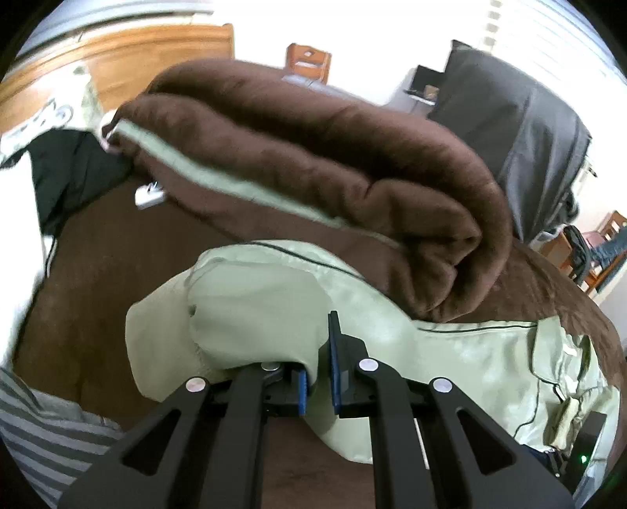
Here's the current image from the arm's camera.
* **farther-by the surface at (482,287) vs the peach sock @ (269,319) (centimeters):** Not in the image
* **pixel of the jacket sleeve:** (243,313)
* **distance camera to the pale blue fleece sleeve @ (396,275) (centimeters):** Not in view
